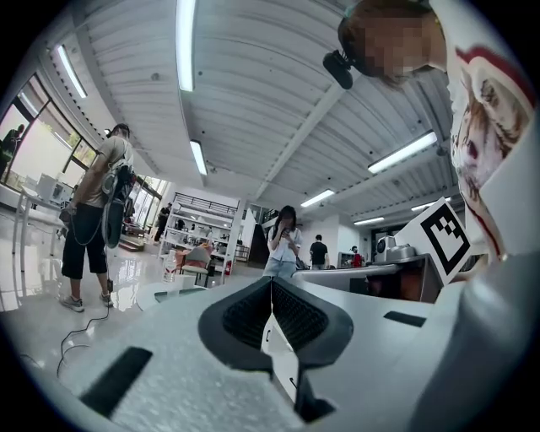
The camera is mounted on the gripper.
i need the depth for the spot at <348, 202> That's 3.93 metres.
For this image, determine the depth of the spot at <269, 135>. Roughly 2.07 metres.
checking depth order, the spot at <231, 191> or the spot at <256, 103> nearer the camera? Pretty sure it's the spot at <256, 103>.
Is the spot at <218, 142> nearer the camera than the spot at <159, 174> is? yep
what is distance of the spot at <229, 184> to the camera The spot at <229, 184> sits about 4.14 metres away.
Now find how far the spot at <348, 202> is from the spot at <159, 174>. approx 6.82 metres
